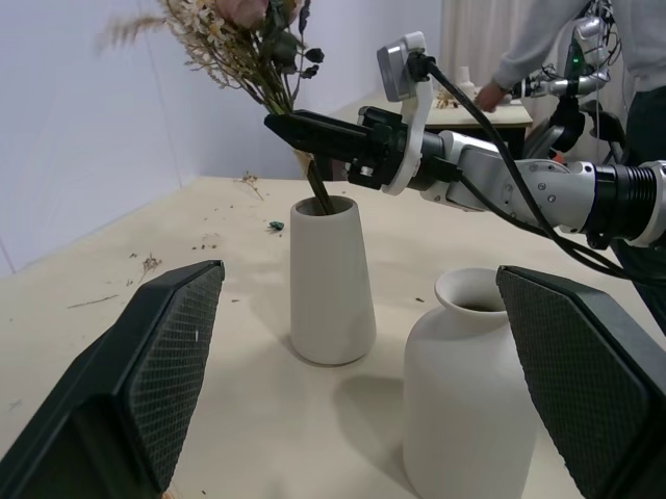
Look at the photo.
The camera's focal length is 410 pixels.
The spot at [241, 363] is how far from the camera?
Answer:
0.369 m
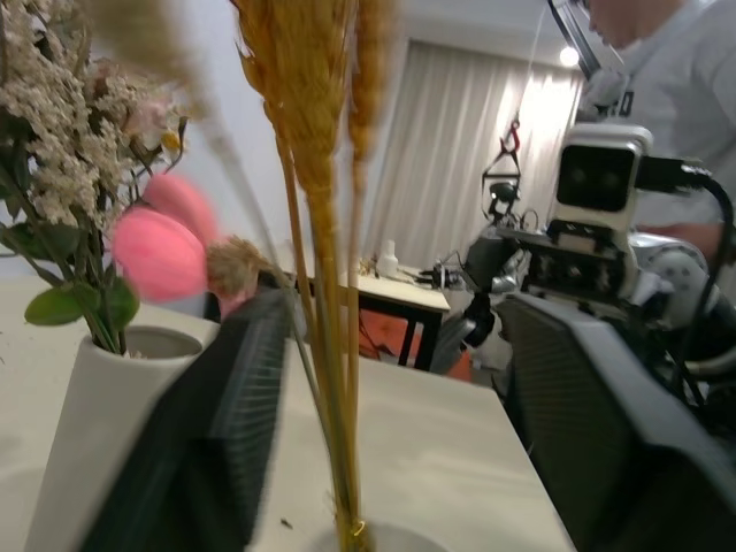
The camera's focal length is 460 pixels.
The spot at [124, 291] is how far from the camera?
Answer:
0.216 m
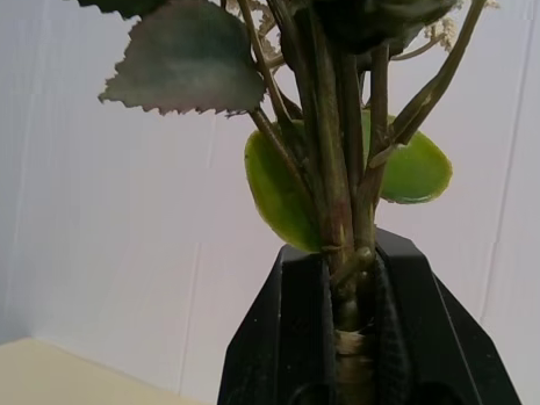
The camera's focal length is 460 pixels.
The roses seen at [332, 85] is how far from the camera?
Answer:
0.077 m
